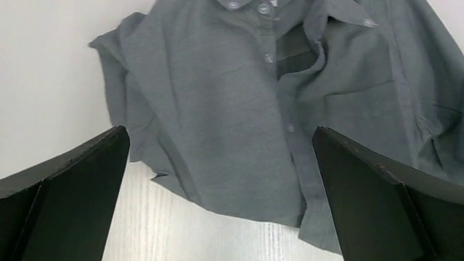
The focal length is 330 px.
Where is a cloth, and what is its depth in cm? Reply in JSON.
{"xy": [224, 80], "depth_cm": 34.2}
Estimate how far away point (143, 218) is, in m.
0.366
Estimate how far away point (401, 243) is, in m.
0.079
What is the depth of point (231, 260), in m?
0.362
